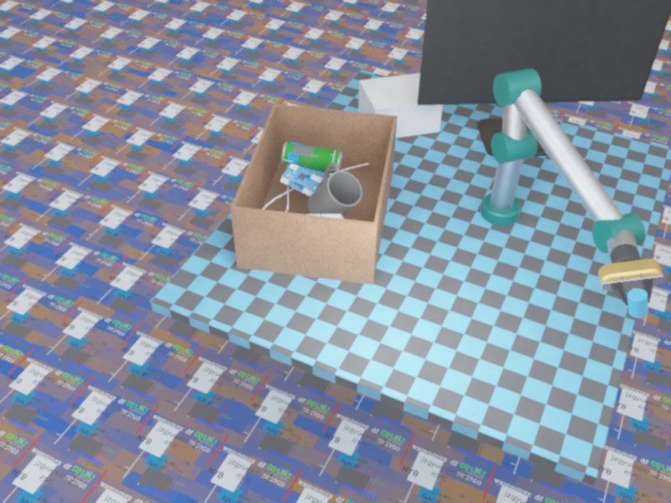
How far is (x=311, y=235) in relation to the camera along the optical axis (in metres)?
1.503

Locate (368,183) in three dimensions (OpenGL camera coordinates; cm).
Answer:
(8.2, 17.0, -182.5)

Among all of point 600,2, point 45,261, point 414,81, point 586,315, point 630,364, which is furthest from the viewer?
point 45,261

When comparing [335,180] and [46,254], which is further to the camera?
[46,254]

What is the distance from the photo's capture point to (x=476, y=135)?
6.521ft

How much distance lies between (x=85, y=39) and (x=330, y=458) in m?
2.792

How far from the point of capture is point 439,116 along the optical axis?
6.432ft

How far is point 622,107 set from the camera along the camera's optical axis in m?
3.439

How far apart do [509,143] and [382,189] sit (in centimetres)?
29.2

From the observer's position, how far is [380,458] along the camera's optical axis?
2080 millimetres

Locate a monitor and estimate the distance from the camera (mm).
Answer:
(543, 41), 1781 mm

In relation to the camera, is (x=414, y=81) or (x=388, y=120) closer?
(x=388, y=120)

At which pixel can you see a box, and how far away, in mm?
[399,104], 1913 mm

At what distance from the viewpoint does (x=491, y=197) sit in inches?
67.19

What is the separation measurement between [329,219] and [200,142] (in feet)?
6.138

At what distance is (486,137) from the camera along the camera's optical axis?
196.5 cm

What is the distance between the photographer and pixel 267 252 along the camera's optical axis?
1.559m

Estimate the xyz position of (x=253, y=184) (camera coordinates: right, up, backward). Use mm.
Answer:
(-182, 150, -1633)

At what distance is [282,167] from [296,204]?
0.153 metres
